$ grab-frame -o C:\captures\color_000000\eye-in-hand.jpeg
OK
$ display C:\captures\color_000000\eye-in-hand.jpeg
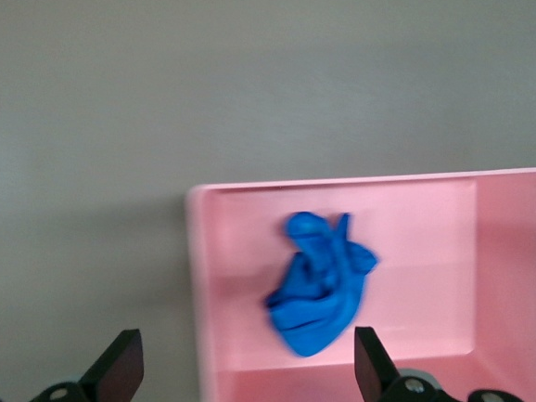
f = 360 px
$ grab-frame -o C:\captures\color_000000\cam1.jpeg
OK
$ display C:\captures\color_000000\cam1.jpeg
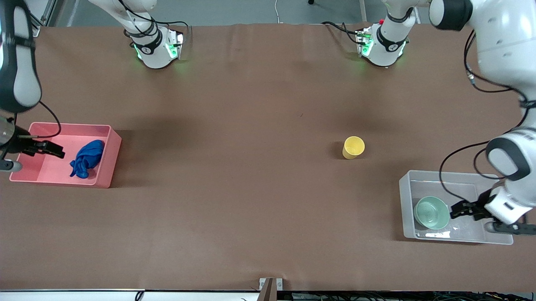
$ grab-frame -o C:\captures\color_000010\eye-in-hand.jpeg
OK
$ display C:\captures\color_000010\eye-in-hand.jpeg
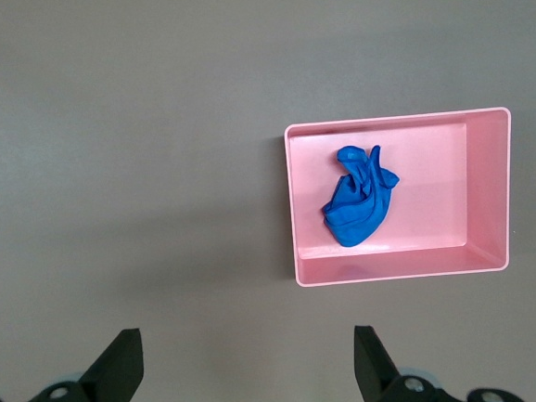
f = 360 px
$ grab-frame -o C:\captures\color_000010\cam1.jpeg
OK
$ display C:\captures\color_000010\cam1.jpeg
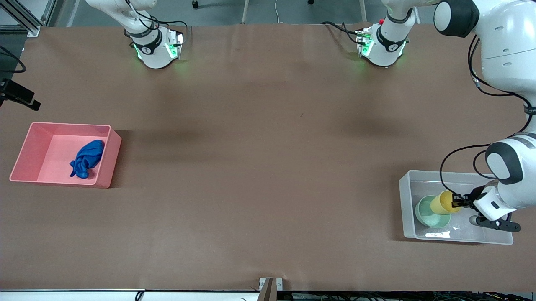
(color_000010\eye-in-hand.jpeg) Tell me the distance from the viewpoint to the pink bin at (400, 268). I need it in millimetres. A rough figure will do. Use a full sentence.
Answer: Looking through the camera, the pink bin at (400, 268) is about 569 millimeters away.
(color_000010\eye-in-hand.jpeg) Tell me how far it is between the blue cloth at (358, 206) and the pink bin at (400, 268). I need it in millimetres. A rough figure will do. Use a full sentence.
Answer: The segment joining the blue cloth at (358, 206) and the pink bin at (400, 268) has a length of 118 millimeters.
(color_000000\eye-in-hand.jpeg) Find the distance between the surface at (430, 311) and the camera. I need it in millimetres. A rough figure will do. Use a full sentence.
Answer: Seen from the camera, the surface at (430, 311) lies at a depth of 423 millimeters.
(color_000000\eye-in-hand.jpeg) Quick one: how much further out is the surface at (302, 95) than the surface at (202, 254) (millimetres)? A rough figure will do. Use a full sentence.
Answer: Relative to the camera, the surface at (302, 95) is deeper than the surface at (202, 254) by 72 millimeters.
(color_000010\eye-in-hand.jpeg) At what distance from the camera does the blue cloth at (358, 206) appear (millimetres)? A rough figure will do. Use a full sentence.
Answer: The estimated depth of the blue cloth at (358, 206) from the camera is 583 millimeters.
